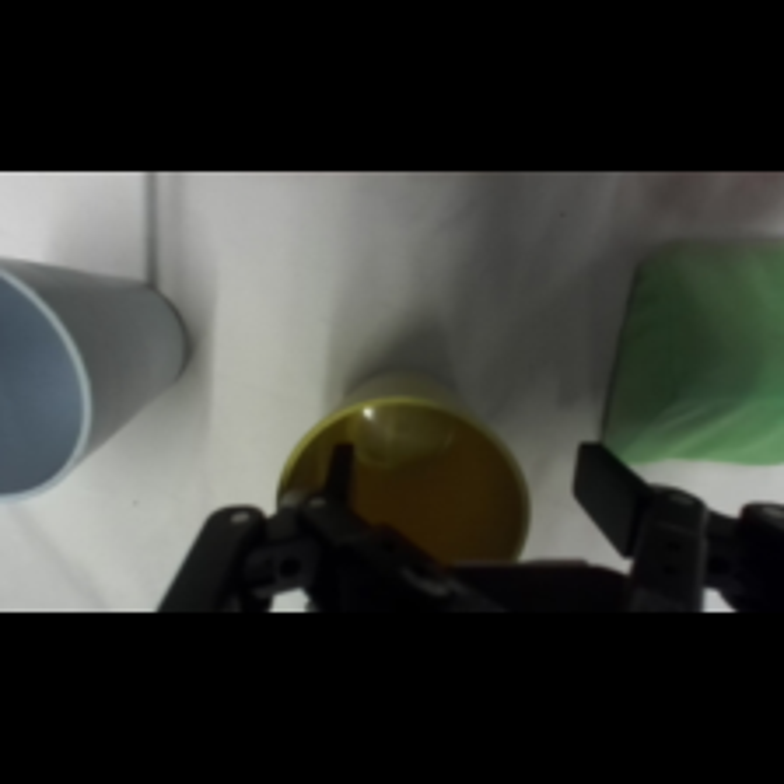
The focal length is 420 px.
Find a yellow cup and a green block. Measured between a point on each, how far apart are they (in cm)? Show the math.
Yellow cup: at (425, 470), depth ≈ 20.7 cm
Green block: at (701, 351), depth ≈ 15.2 cm
Difference across the image ≈ 10.9 cm
Depth difference = 20.7 - 15.2 = 5.5 cm
Straight-line distance = √(difference across the image² + depth difference²) = √(10.9² + 5.5²) = 12.2 cm
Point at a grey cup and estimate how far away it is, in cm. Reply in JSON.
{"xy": [82, 355], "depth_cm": 12.7}
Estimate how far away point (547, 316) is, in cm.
19.0
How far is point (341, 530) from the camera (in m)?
0.095
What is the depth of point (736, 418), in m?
0.160
